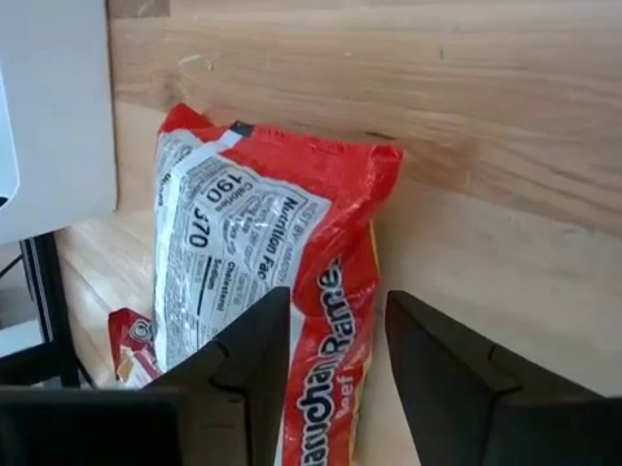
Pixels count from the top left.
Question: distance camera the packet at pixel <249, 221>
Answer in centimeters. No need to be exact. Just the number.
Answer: 12

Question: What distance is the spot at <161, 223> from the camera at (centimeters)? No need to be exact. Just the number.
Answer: 15

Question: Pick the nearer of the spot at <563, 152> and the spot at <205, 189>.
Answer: spot at <563, 152>

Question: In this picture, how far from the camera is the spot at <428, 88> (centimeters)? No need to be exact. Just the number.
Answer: 11

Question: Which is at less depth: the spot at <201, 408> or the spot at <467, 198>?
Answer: spot at <201, 408>

